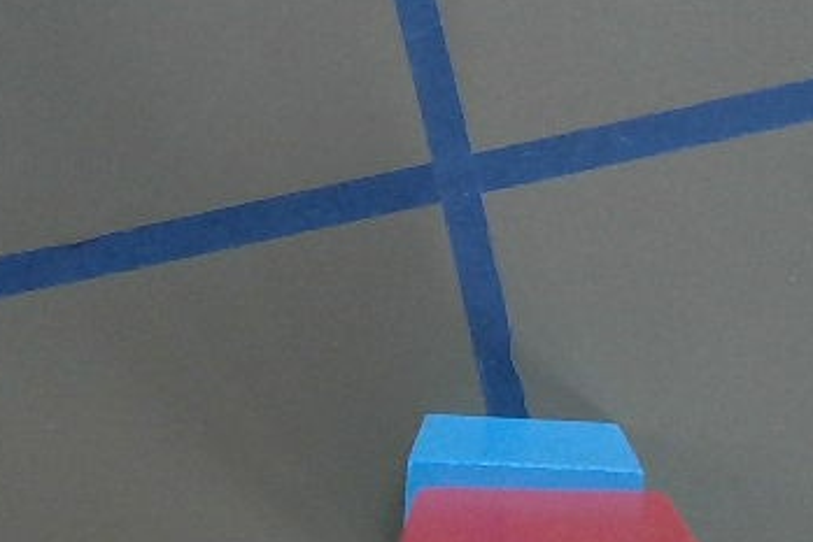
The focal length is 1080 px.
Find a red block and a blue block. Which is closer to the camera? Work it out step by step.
Red block: at (457, 529), depth ≈ 18.7 cm
Blue block: at (474, 452), depth ≈ 22.9 cm
Compare the depths: 18.7 < 22.9
Closer: red block
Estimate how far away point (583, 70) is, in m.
0.264
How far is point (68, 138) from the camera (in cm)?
26.8
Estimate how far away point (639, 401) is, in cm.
26.7
